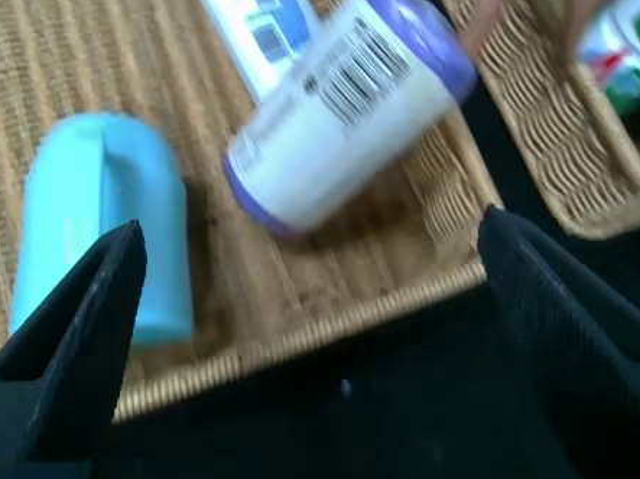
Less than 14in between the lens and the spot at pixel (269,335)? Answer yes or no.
yes

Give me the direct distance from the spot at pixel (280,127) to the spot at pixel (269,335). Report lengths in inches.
I'd say 4.4in.

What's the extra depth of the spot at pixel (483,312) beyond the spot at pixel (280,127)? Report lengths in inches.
The spot at pixel (483,312) is farther by 2.8in.

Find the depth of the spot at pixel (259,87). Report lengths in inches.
10.3in.

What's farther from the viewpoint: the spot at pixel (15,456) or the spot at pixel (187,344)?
The spot at pixel (187,344) is farther.

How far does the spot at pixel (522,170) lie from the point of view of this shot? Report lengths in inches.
It's 12.2in away.

